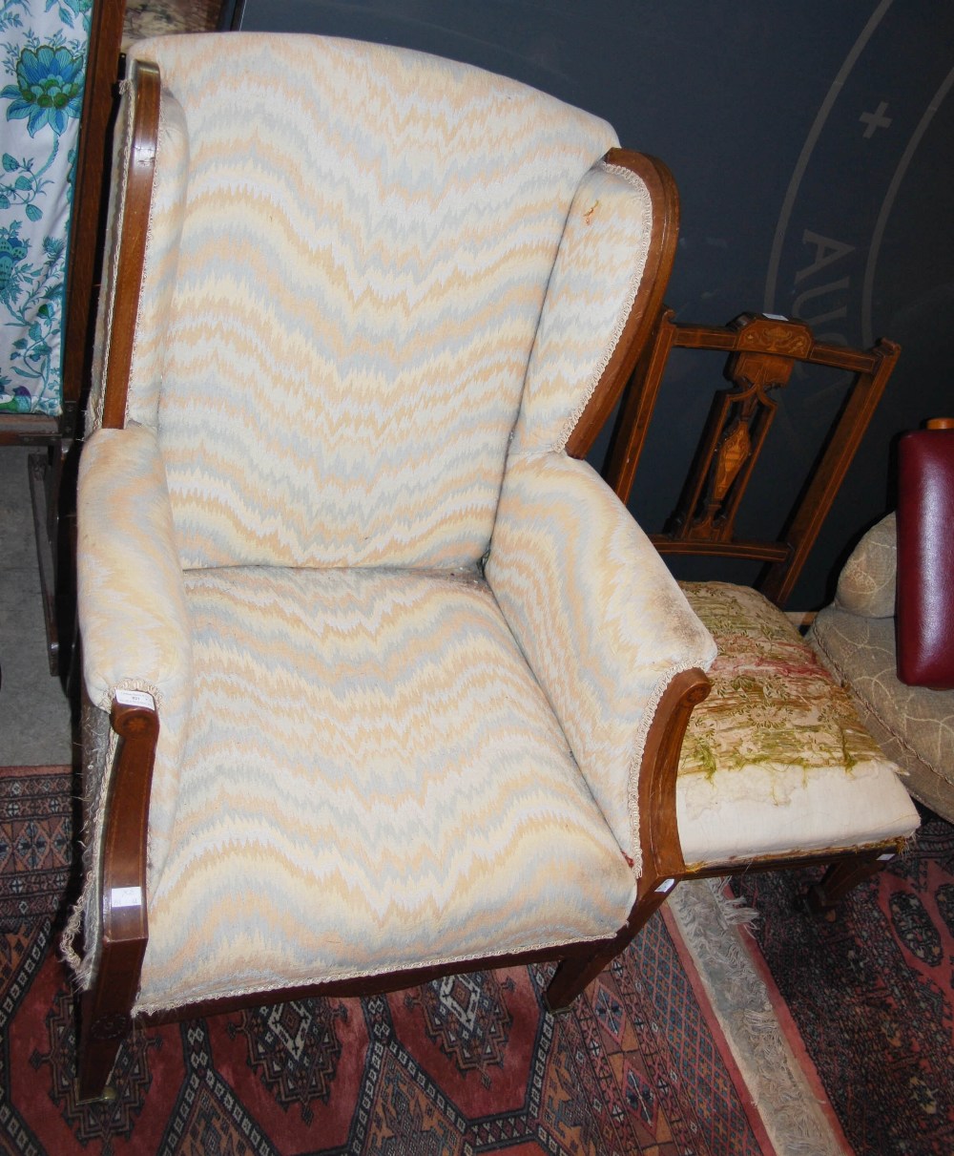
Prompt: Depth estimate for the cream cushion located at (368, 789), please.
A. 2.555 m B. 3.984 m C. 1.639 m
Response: C.

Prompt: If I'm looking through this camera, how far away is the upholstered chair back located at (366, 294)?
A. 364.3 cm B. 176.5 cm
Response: B.

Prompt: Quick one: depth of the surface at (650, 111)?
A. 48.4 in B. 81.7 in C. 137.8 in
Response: B.

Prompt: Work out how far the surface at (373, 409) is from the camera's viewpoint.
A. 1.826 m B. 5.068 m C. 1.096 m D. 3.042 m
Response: A.

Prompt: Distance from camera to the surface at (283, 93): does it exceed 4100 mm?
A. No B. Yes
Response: A.

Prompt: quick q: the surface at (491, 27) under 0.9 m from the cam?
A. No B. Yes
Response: A.

